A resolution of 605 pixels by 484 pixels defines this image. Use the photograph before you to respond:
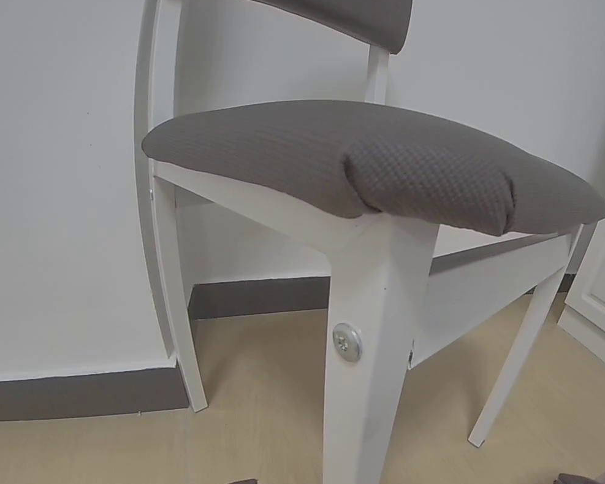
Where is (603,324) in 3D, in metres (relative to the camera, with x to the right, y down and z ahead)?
(0.819, 0.182, 0.597)

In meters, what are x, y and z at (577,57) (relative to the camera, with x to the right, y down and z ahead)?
(0.738, -0.621, 0.685)

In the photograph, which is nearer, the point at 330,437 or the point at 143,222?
the point at 330,437

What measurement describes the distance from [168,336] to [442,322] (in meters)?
0.455

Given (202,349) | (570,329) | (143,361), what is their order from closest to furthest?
(143,361), (202,349), (570,329)

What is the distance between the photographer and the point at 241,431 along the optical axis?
17.94 inches

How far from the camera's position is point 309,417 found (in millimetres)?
484

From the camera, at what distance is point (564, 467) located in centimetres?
31.9

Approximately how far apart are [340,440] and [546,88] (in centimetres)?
103.2

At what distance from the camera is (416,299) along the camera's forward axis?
0.331 feet

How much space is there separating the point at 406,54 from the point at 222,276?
24.96 inches

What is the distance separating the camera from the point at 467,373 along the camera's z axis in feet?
1.891

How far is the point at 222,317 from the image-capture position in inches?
30.30

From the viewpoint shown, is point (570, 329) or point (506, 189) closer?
point (506, 189)

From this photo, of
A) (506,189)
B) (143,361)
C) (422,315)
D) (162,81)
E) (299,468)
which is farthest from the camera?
(143,361)

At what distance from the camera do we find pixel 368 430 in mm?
112

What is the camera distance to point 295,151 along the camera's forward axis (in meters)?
0.088

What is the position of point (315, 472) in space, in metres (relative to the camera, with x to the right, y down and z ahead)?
(0.002, 0.322, 0.381)

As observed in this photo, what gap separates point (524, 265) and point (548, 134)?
88.1 cm

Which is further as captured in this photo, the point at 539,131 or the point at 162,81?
the point at 539,131

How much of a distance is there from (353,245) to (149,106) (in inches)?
14.40

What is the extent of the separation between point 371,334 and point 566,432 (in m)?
0.641

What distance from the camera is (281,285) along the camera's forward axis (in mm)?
777
